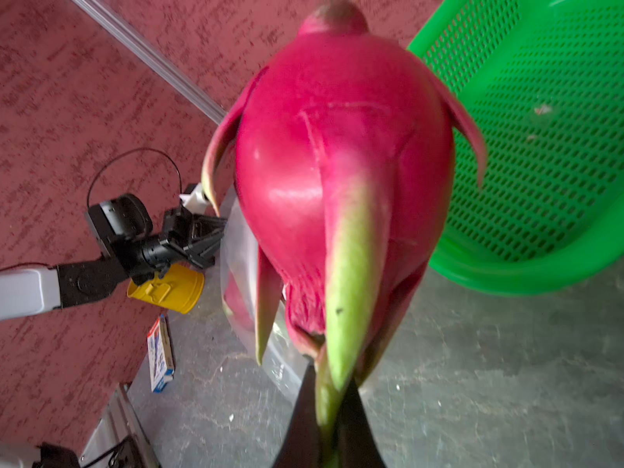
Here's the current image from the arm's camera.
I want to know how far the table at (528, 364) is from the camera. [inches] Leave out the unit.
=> 7.4
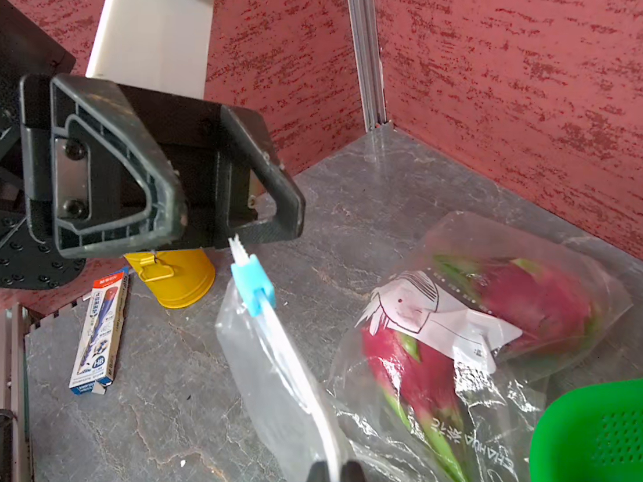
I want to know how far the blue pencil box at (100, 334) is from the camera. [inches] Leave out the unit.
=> 21.8
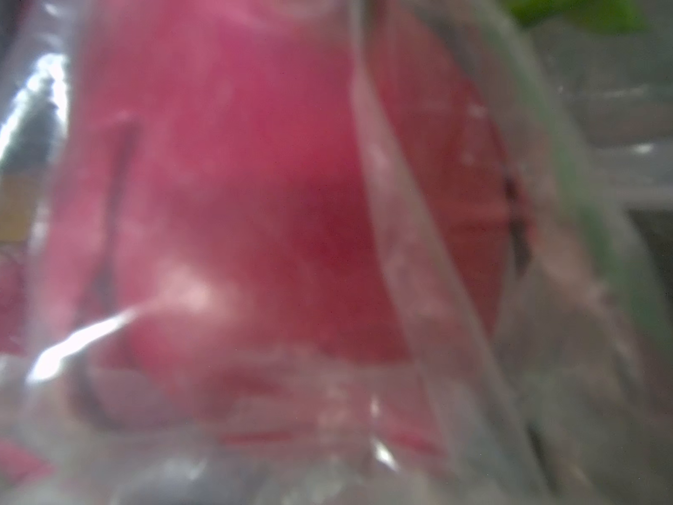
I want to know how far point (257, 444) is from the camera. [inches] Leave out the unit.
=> 2.9
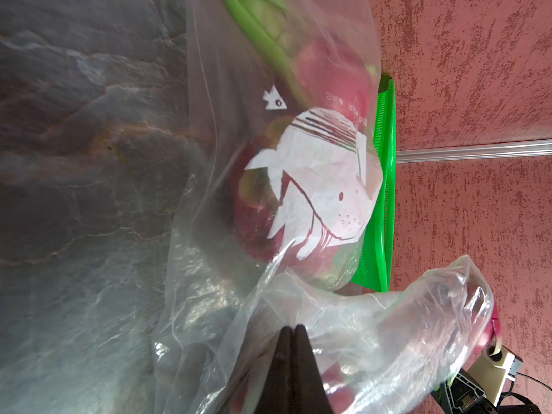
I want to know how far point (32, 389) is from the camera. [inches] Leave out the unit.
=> 3.5
